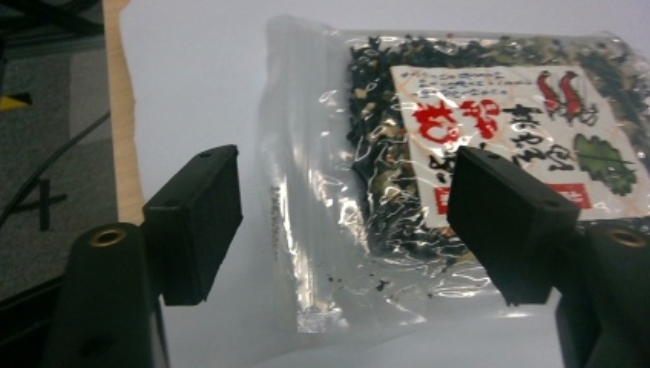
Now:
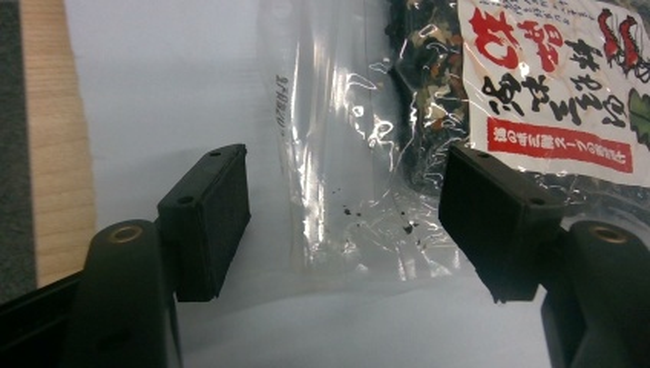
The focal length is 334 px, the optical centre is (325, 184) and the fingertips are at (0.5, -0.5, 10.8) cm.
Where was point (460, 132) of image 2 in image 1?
[413, 203]
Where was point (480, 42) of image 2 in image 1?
[423, 129]
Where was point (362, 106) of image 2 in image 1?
[331, 198]
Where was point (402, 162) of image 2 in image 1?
[366, 235]
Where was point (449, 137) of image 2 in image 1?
[404, 209]
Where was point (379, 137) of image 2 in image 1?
[345, 219]
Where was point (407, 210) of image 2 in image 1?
[375, 272]
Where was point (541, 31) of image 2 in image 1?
[479, 107]
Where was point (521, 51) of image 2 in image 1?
[461, 127]
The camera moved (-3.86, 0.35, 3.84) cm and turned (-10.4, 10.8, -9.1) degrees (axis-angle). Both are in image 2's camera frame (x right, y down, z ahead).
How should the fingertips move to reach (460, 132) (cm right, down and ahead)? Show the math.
In image 1: (413, 203)
Lens distortion: small
Corrected for the turn = (413, 203) rotated by (10.4, -10.8, 9.1) degrees = (349, 151)
Shift in x = 349 - 460 = -111 px
Pixels from centre = 349 - 325 = 24 px
Depth = (focal length * move right - pixels from centre * move ahead) / shift = (334 * (-3.86) - 24 * 3.84) / (-111) = (-1289.24 - 92.16) / (-111) = -1381.4 / (-111) = 12.4 cm
Right of the camera = (x - centre x) * depth / focal length = (460 - 325) * 12.4 / 334 = 5.0 cm
Down from the camera = (y - centre y) * depth / focal length = (132 - 184) * 12.4 / 334 = -1.9 cm
Offset = (right, down, depth) - fingertips = (5.0, -1.9, 12.4) - (0.5, -0.5, 10.8) = (4.5, -1.4, 1.6) cm
Between the fingers? no
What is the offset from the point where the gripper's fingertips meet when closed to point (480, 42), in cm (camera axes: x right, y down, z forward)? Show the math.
In image 1: (423, 129)
Lens distortion: small
Corrected for the turn = (423, 129) rotated by (10.4, -10.8, 9.1) degrees = (372, 79)
Shift in x = 372 - 480 = -108 px
Pixels from centre = 372 - 325 = 47 px
Depth = (focal length * move right - pixels from centre * move ahead) / shift = (334 * (-3.86) - 47 * 3.84) / (-108) = (-1289.24 - 180.48) / (-108) = -1469.72 / (-108) = 13.6 cm
Right of the camera = (x - centre x) * depth / focal length = (480 - 325) * 13.6 / 334 = 6.3 cm
Down from the camera = (y - centre y) * depth / focal length = (42 - 184) * 13.6 / 334 = -5.8 cm
Offset = (right, down, depth) - fingertips = (6.3, -5.8, 13.6) - (0.5, -0.5, 10.8) = (5.8, -5.3, 2.8) cm
Between the fingers? no
